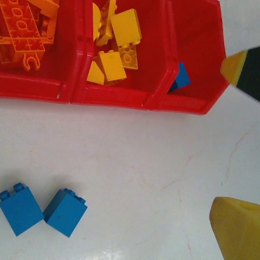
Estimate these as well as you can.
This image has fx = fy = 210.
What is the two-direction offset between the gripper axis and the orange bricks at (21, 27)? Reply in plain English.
Needs 3.3 inches left and 2.9 inches up to point at the orange bricks at (21, 27).
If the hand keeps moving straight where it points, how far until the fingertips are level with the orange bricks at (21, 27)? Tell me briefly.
6.9 inches from the fingertips.
